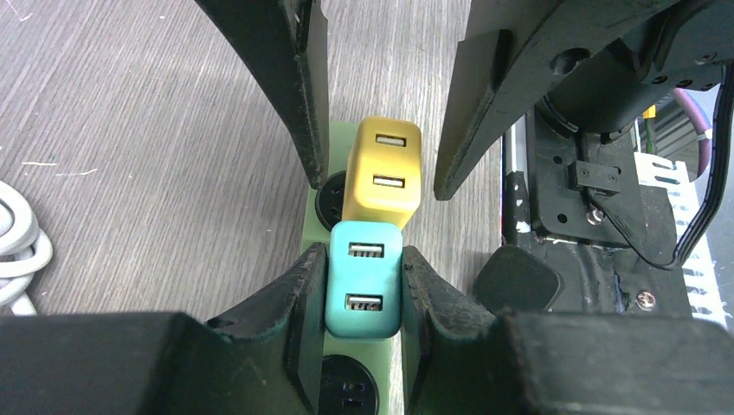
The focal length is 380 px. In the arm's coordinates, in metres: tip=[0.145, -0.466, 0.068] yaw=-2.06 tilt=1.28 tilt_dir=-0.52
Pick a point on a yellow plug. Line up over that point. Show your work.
Yellow plug: at (383, 163)
Where the gripper would land: (360, 254)
Error right in the image ≈ 0.006 m
Error up in the image ≈ 0.028 m
Image right, in the arm's axes = (cos(yaw), sin(yaw)) = (cos(-2.06), sin(-2.06)) = (-0.470, -0.883)
Image up, in the arm's axes = (-sin(yaw), cos(yaw)) = (0.883, -0.470)
Move = error right · image right + error up · image up = 0.006 · (-0.470, -0.883) + 0.028 · (0.883, -0.470) = (0.022, -0.018) m
Target = tip + move = (0.145, -0.466) + (0.022, -0.018) = (0.167, -0.484) m
Length of the move = √(0.022² + (-0.018)²) = 0.028 m
Lined up already (within 0.02 m)? 0.028 ≥ 0.02, so no
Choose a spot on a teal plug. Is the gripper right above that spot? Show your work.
Teal plug: at (365, 246)
Where the gripper would land: (360, 254)
Error right in the image ≈ 0.000 m
Error up in the image ≈ -0.004 m
Image right, in the arm's axes = (cos(yaw), sin(yaw)) = (cos(-2.06), sin(-2.06)) = (-0.470, -0.883)
Image up, in the arm's axes = (-sin(yaw), cos(yaw)) = (0.883, -0.470)
Move = error right · image right + error up · image up = 0.000 · (-0.470, -0.883) + (-0.004) · (0.883, -0.470) = (-0.004, 0.002) m
Target = tip + move = (0.145, -0.466) + (-0.004, 0.002) = (0.141, -0.464) m
Length of the move = √((-0.004)² + 0.002²) = 0.004 m
Lined up (within 0.02 m)? 0.004 < 0.02, so yes
